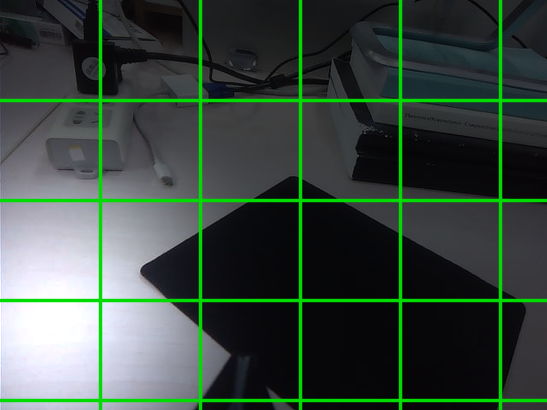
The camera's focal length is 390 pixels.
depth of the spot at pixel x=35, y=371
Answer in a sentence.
The spot at pixel x=35, y=371 appears at a camera distance of 20.1 cm.
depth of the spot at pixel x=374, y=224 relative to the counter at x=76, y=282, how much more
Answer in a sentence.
The spot at pixel x=374, y=224 is farther from the camera than the counter at x=76, y=282 by 9.2 cm.
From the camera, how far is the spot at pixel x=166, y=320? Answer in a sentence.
The spot at pixel x=166, y=320 lies at roughly 23.6 cm from the camera.
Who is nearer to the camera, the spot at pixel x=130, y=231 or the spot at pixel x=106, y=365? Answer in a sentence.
Of the spot at pixel x=130, y=231 and the spot at pixel x=106, y=365, the shallower in depth is the spot at pixel x=106, y=365.
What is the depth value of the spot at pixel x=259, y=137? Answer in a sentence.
The distance from the camera to the spot at pixel x=259, y=137 is 43.1 cm.
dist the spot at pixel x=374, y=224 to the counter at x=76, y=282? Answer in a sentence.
Measured point to point, the spot at pixel x=374, y=224 and the counter at x=76, y=282 are 23.3 cm apart.
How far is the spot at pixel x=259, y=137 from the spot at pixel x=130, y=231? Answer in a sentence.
distance from the spot at pixel x=259, y=137 to the spot at pixel x=130, y=231 is roughly 19.2 cm
